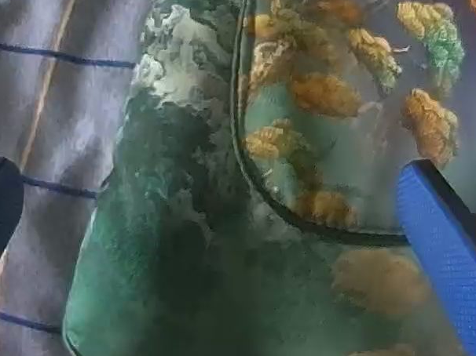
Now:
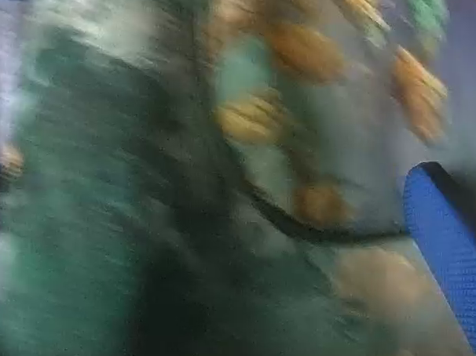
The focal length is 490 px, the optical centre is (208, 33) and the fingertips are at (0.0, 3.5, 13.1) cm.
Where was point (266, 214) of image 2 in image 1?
[278, 211]
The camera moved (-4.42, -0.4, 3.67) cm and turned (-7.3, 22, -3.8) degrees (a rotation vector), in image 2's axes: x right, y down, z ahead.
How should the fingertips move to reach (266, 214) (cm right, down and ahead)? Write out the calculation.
Match in image 1: (278, 211)
Lens distortion: large, but it has little effect on this depth
Without the rotation = (278, 211) rotated by (7.3, -22, 3.8) degrees = (78, 144)
Parallax in x = 78 − 266 = -188 px
Pixels from centre = 78 − 208 = -130 px
Depth = (focal length × move right − pixels from centre × move ahead) ÷ parallax = (490 × (-4.42) − (-130) × 3.67) ÷ (-188) = (-2165.8 − (-477.1)) ÷ (-188) = -1688.7 ÷ (-188) = 9.0 cm
Right of the camera ≈ 1.1 cm
Down from the camera ≈ 3.5 cm
Offset = (right, down, depth) − fingertips = (1.1, 3.5, 9.0) − (0.0, 3.5, 13.1) = (1.1, 0.0, -4.1) cm
Between the fingers? maybe
